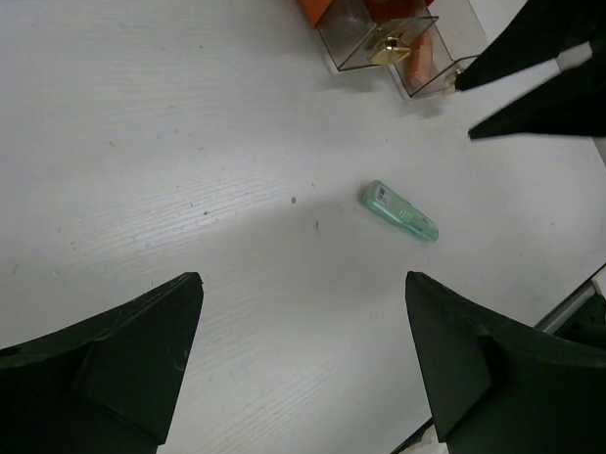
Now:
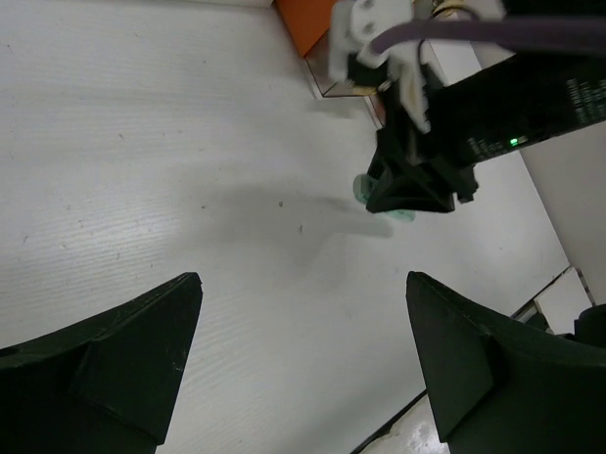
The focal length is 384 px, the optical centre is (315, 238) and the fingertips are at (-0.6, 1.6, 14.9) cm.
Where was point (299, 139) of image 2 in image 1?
[312, 124]
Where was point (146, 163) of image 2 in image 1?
[140, 172]
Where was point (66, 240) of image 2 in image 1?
[58, 265]
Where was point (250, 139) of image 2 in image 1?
[256, 130]
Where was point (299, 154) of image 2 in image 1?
[313, 141]
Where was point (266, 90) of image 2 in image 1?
[273, 71]
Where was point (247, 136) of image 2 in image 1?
[252, 127]
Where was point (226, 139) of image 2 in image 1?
[229, 133]
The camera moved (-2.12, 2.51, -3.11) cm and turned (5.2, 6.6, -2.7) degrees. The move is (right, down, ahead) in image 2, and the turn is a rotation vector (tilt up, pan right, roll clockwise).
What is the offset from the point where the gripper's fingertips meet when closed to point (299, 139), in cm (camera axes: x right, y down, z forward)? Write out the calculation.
Match in image 1: (312, 124)
Lens distortion: small
Without the rotation = (312, 124) rotated by (-5.2, -6.6, 2.7) degrees = (273, 159)
Shift in x = 273 − 299 = -26 px
Pixels from centre = 273 − 315 = -42 px
Depth = (focal length × move right − pixels from centre × move ahead) / shift = (384 × (-2.12) − (-42) × (-3.11)) / (-26) = (-814.08 − 130.62) / (-26) = -944.7 / (-26) = 36.3 cm
Right of the camera = (x − centre x) × depth / focal length = (299 − 315) × 36.3 / 384 = -1.5 cm
Down from the camera = (y − centre y) × depth / focal length = (139 − 238) × 36.3 / 384 = -9.4 cm
Offset = (right, down, depth) − fingertips = (-1.5, -9.4, 36.3) − (-0.6, 1.6, 14.9) = (-0.9, -11.0, 21.4) cm
Between the fingers? no
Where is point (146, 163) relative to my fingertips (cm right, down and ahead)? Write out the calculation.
Match in image 1: (140, 172)
Lens distortion: small
Without the rotation = (140, 172) rotated by (-5.2, -6.6, 2.7) degrees = (89, 195)
Shift in x = 89 − 146 = -57 px
Pixels from centre = 89 − 315 = -226 px
Depth = (focal length × move right − pixels from centre × move ahead) / shift = (384 × (-2.12) − (-226) × (-3.11)) / (-57) = (-814.08 − 702.86) / (-57) = -1516.94 / (-57) = 26.6 cm
Right of the camera = (x − centre x) × depth / focal length = (146 − 315) × 26.6 / 384 = -11.7 cm
Down from the camera = (y − centre y) × depth / focal length = (163 − 238) × 26.6 / 384 = -5.2 cm
Offset = (right, down, depth) − fingertips = (-11.7, -5.2, 26.6) − (-0.6, 1.6, 14.9) = (-11.1, -6.8, 11.7) cm
Between the fingers? no
